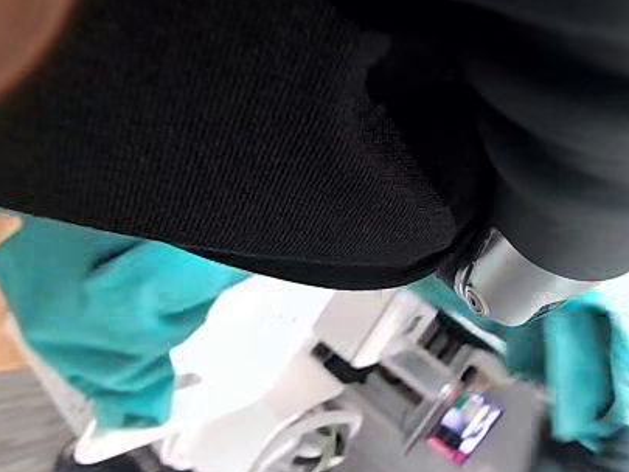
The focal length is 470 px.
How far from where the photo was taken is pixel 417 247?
91 mm

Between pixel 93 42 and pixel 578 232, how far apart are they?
0.299 ft

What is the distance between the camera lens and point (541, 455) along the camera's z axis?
27.1cm

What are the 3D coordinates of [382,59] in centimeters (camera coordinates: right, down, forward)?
(1.2, -3.1, 8.2)

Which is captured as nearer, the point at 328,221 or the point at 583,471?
the point at 328,221

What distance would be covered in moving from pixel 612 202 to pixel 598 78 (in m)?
0.023

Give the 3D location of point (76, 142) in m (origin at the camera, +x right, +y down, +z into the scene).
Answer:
(-0.044, -0.017, 0.096)

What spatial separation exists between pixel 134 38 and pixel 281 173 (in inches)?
1.39

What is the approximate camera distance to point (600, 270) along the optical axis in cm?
8.8

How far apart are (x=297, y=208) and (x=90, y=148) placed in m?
0.042

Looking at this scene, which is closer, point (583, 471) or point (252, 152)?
point (252, 152)

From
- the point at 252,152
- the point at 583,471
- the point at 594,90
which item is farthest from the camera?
the point at 583,471

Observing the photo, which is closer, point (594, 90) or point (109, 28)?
point (594, 90)

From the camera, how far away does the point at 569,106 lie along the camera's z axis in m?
0.061

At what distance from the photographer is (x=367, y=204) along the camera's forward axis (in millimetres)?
84

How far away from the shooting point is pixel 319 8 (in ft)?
0.253

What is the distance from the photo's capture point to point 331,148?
0.080 metres

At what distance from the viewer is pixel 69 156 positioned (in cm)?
9.7

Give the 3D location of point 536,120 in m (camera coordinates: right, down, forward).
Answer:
(0.033, -0.017, 0.067)

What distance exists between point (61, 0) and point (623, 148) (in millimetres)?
93

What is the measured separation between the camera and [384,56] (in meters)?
0.082

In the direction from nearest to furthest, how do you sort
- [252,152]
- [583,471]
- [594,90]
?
[594,90] < [252,152] < [583,471]

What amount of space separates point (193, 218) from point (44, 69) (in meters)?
0.039
